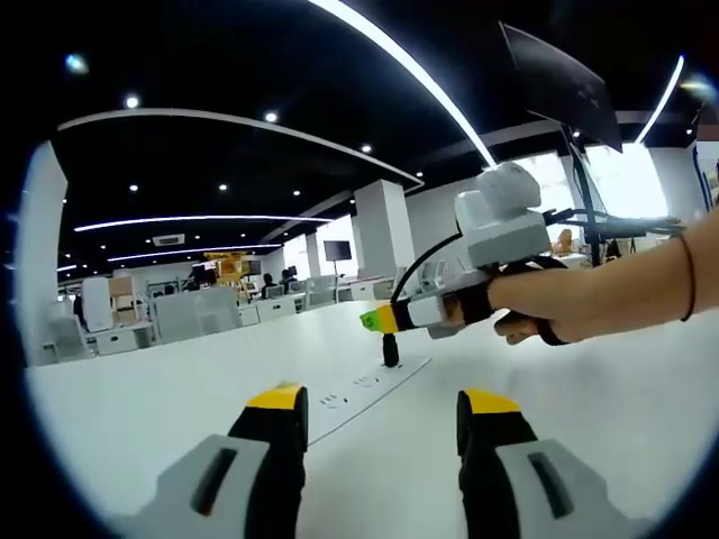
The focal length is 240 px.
Operator: I'd like the distance from the camera to the spot at 479,354. Use a full sentence.
Robot: In camera coordinates, the spot at 479,354 has a depth of 0.24 metres.
Operator: Which sits closer to the camera, the spot at 271,210 or the spot at 237,195, in this frame? Use a full sentence.
Robot: From the camera's viewpoint, the closer of the spot at 271,210 and the spot at 237,195 is the spot at 237,195.
Operator: how far between the spot at 271,210 and the spot at 264,211
Use a full sentence.
Robot: The spot at 271,210 and the spot at 264,211 sit about 0.17 metres from each other.
Operator: What is the depth value of the spot at 438,131? Use a full sentence.
Robot: The depth of the spot at 438,131 is 3.06 metres.
Operator: What is the depth value of the spot at 434,136? Use a full sentence.
Robot: The range from the camera to the spot at 434,136 is 3.19 metres.
Operator: Quick one: depth of the spot at 264,211? Use a full sentence.
Robot: By my estimate, the spot at 264,211 is 4.95 metres from the camera.
Operator: Give the depth of the spot at 310,207 relative to the camera. Use a full sentence.
Robot: From where the picture was taken, the spot at 310,207 is about 5.38 metres away.
